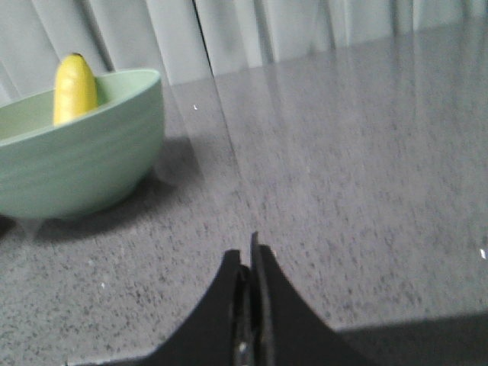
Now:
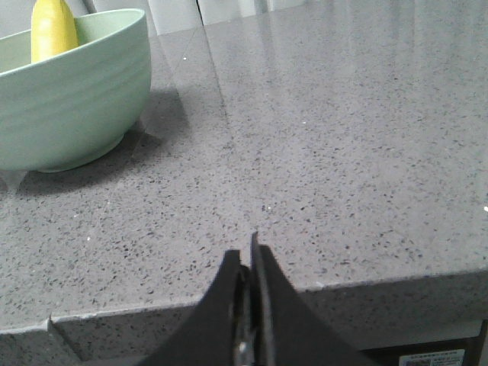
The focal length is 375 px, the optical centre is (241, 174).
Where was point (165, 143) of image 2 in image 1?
[176, 190]
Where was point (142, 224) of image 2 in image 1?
[154, 269]
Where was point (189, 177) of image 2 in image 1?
[198, 222]
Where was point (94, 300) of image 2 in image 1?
[108, 346]
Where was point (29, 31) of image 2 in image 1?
[53, 90]
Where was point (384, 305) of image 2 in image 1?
[387, 349]
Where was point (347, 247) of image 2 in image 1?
[349, 291]
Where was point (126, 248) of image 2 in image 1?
[138, 294]
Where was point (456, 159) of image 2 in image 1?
[453, 204]
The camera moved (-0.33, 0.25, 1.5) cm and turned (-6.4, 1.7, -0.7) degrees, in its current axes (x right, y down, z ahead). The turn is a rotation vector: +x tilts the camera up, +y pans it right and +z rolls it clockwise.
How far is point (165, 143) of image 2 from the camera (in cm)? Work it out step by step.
In image 1: (176, 190)
Lens distortion: small
Corrected for the turn = (176, 190) rotated by (6.4, -1.7, 0.7) degrees = (164, 147)
Disparity in y = 147 - 143 = 4 px, too small to triangulate
Depth by eye ≈ 33.0 cm
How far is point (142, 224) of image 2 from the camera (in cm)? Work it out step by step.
In image 1: (154, 269)
Lens distortion: small
Corrected for the turn = (154, 269) rotated by (6.4, -1.7, 0.7) degrees = (143, 225)
Disparity in x = 143 - 142 = 1 px, too small to triangulate
Depth by eye ≈ 24.0 cm
